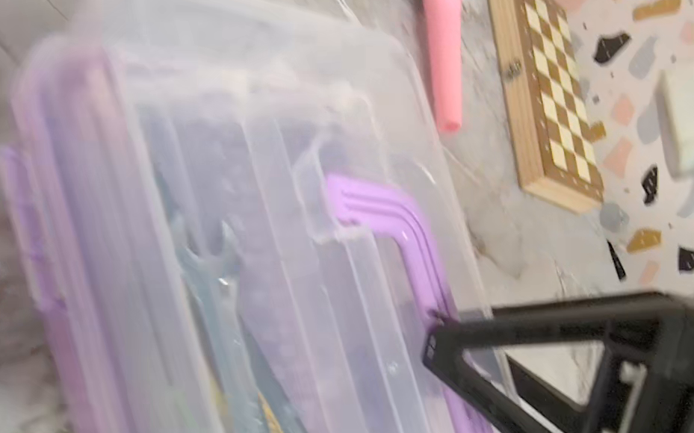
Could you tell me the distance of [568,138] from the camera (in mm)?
573

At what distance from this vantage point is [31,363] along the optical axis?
202mm

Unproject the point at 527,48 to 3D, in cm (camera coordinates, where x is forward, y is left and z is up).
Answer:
(56.8, -18.6, 15.6)

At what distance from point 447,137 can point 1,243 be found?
35.7 centimetres

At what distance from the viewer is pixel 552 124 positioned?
55.4cm

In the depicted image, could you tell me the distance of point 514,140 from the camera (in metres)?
0.547

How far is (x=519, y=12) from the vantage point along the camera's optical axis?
58.6cm

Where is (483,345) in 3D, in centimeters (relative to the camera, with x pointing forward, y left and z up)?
(16.8, -4.7, -4.2)

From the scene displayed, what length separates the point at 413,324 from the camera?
0.592ft

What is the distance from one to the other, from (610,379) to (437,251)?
7.1 centimetres

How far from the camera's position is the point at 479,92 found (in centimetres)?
53.7

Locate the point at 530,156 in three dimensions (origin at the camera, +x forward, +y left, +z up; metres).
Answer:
(0.528, -0.182, 0.051)

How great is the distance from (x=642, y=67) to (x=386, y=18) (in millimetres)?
384

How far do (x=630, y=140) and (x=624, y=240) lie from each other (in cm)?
11.6

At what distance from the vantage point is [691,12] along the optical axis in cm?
63.7

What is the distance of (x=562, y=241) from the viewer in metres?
0.553
